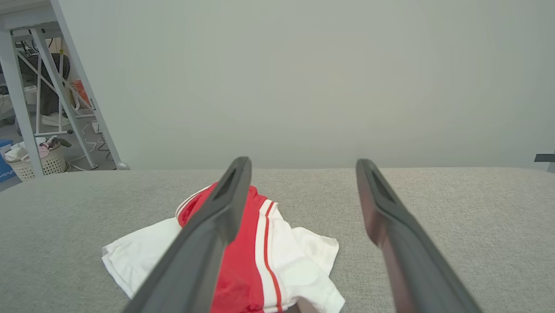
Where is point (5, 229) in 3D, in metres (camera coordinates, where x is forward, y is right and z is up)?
(0.407, -0.407, -0.109)

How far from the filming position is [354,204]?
14.14 inches

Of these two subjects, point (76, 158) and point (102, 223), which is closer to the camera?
point (102, 223)

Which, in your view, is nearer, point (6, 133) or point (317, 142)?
point (317, 142)

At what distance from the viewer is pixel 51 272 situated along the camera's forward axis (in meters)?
0.314

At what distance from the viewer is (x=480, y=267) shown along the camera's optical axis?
247 mm

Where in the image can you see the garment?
(273, 250)

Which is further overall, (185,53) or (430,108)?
(185,53)

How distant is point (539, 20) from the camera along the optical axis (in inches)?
16.73

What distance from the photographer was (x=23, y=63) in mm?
2022

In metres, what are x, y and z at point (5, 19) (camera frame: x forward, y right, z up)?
(0.907, -0.961, 0.480)

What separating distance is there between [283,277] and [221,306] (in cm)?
6.3

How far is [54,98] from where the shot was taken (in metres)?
2.216

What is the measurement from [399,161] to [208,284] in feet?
2.099

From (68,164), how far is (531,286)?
1885mm

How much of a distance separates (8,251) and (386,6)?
71.1 cm

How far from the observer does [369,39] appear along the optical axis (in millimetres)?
518

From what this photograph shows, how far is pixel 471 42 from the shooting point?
18.61 inches
